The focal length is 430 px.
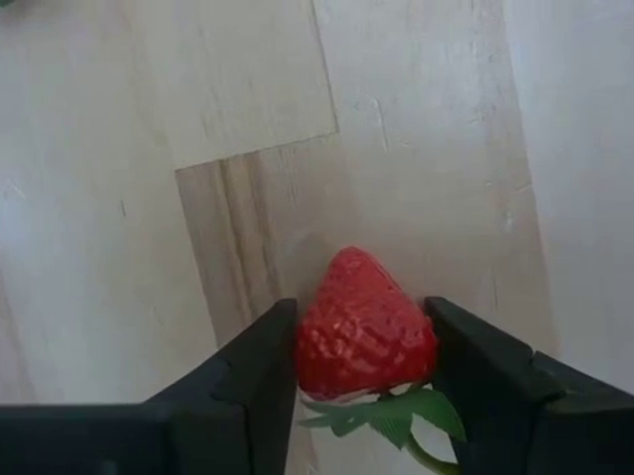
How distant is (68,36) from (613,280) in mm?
157

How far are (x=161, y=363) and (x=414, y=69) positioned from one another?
0.105 meters

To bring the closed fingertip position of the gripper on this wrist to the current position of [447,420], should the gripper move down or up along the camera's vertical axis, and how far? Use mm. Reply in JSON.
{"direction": "down", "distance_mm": 19}

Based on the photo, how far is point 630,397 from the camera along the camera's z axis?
60mm

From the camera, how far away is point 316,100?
4.41 inches

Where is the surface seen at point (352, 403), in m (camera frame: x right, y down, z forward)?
(0.008, 0.036, 0.094)

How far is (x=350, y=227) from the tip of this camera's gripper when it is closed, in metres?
0.023

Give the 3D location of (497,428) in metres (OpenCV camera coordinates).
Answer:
(0.031, 0.033, 0.073)

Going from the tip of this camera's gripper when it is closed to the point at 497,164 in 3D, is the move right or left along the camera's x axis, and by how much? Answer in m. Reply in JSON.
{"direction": "right", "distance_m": 0.036}

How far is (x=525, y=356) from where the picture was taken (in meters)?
0.072

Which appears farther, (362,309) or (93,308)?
(93,308)

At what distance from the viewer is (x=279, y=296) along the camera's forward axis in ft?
0.389

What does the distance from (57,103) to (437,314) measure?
109 millimetres

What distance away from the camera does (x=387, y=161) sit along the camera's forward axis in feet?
0.373

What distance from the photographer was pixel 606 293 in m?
0.115

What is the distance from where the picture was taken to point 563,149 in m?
0.111

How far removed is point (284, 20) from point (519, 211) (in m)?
0.079

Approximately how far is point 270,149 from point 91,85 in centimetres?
4.9

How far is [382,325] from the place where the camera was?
9.0 centimetres

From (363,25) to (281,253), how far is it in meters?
0.063

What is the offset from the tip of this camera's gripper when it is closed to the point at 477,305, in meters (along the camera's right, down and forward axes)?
(0.033, 0.000, 0.009)

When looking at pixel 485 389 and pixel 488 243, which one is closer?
pixel 485 389

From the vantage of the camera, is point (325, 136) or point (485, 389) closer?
point (485, 389)

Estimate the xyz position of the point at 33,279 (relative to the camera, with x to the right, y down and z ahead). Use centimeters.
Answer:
(-7.7, 1.1, 11.7)

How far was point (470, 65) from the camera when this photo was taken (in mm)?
109
